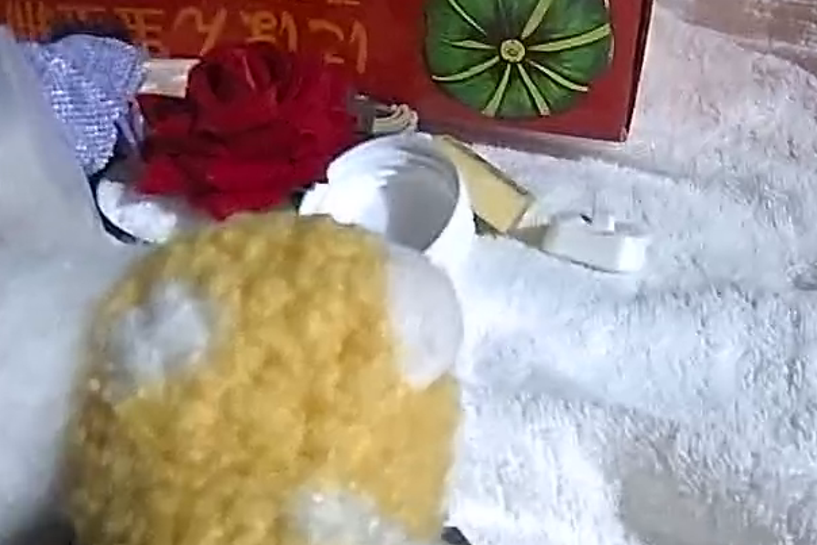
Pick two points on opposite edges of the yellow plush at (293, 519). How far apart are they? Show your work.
True size: about 4.2 cm
Edges: (75, 530), (442, 513)
Size in the image = sqrt((442 - 75)^2 + (530 - 513)^2) = 367 px
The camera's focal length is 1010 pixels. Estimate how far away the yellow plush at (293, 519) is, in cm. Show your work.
Distance from the camera = focal length * true size / size in the image = 1010 * 4.2 / 367 = 11.6 cm
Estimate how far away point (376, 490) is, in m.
0.11
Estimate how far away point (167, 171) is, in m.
0.24
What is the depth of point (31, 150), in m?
0.18
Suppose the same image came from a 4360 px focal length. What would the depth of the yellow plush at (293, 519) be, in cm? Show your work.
Distance from the camera = focal length * true size / size in the image = 4360 * 4.2 / 367 = 49.9 cm
